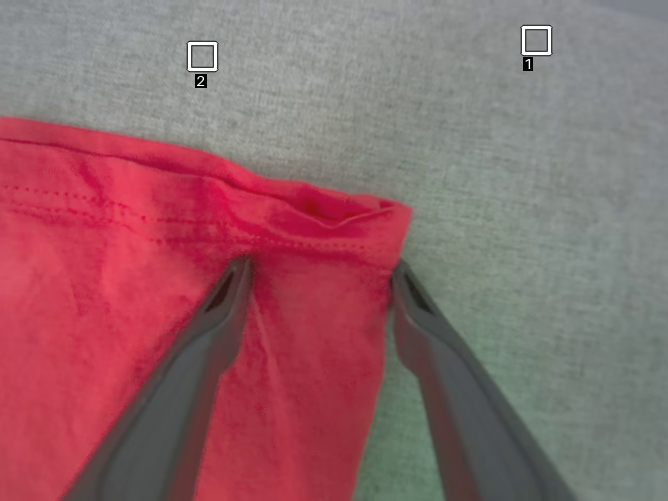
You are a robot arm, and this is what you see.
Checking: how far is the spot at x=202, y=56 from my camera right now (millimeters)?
114 millimeters
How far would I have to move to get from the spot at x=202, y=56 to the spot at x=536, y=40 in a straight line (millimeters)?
114 millimeters
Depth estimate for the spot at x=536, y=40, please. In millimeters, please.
116 millimeters
